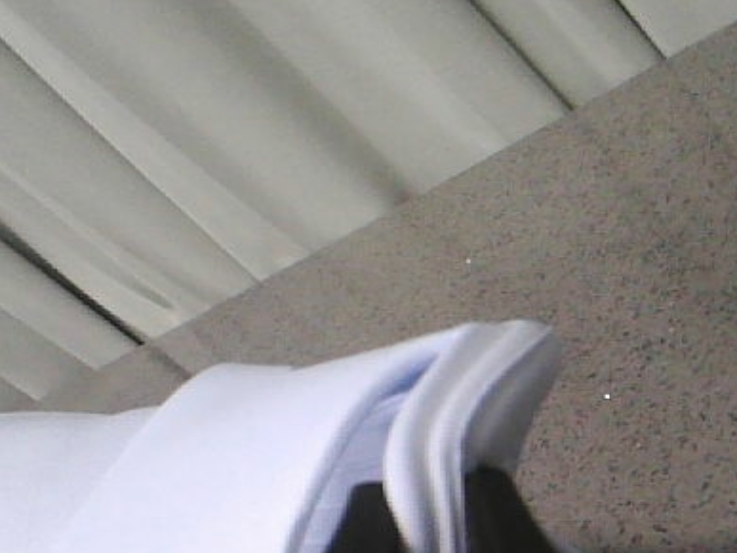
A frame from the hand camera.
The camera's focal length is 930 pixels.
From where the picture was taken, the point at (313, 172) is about 30in away.
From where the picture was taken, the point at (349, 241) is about 31in away.
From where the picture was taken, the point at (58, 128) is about 33in away.
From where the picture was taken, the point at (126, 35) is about 28in away.
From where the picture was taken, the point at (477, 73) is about 25in away.
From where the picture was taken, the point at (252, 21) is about 28in away.
